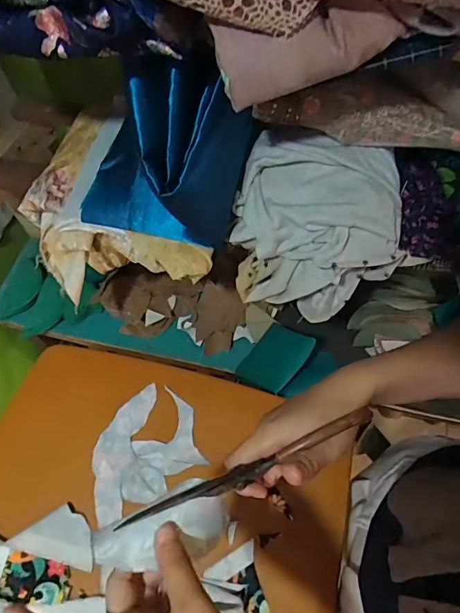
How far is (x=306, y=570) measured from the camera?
0.492 m

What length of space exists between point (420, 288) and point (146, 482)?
517 millimetres

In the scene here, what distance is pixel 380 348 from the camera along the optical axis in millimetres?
699

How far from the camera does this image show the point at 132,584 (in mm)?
269

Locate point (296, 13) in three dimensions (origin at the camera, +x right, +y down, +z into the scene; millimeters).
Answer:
(48, -210, 316)

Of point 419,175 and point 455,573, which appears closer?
point 455,573

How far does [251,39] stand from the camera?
0.332 meters

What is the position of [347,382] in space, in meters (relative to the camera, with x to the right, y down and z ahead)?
(0.092, 0.060, 0.342)

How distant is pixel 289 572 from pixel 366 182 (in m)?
0.436

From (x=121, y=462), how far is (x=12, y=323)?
1.298 feet

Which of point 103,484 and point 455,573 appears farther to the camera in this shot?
point 103,484

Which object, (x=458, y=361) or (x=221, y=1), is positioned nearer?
(x=221, y=1)

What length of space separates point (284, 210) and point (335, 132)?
0.099 metres

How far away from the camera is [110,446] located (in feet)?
1.895

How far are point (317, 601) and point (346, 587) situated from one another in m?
0.051

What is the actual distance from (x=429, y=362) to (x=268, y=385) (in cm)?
38.1

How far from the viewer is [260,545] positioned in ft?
1.658

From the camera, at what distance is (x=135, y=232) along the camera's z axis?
1.727 ft

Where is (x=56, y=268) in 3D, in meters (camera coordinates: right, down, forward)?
(-0.232, -0.051, 0.589)

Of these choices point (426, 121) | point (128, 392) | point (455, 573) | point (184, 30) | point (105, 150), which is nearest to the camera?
point (455, 573)

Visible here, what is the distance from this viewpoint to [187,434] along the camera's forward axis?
22.66 inches

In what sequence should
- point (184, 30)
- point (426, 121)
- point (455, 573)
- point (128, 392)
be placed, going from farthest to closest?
point (128, 392), point (426, 121), point (184, 30), point (455, 573)

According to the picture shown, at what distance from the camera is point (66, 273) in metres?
0.590
